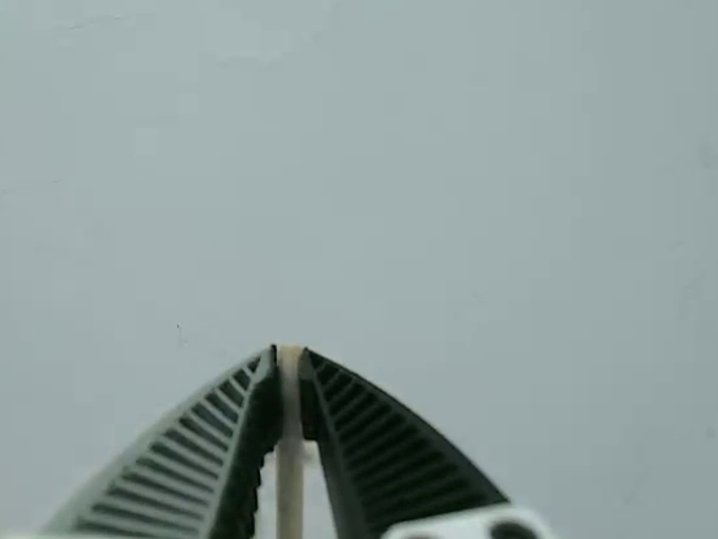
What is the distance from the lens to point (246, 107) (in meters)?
0.33

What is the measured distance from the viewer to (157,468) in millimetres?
88

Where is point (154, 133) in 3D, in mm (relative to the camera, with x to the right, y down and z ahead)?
(-115, -76, 324)

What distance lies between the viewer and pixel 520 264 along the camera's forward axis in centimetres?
33.6

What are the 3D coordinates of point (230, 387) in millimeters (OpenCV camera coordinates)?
(-23, 21, 106)

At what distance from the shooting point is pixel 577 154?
0.35m

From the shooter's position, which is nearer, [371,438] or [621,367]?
[371,438]

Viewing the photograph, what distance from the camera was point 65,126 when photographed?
32.1 cm

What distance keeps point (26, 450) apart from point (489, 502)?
0.30 m

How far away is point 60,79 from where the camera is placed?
32.3 centimetres

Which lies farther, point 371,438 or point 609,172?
point 609,172

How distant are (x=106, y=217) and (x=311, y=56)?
0.485 ft

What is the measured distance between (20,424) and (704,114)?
425mm

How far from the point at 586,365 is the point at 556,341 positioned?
0.02m

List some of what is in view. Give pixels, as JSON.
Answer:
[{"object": "single chopstick", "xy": [289, 467]}]

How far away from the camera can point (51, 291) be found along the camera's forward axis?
310mm

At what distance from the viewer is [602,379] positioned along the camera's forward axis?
33.3 cm
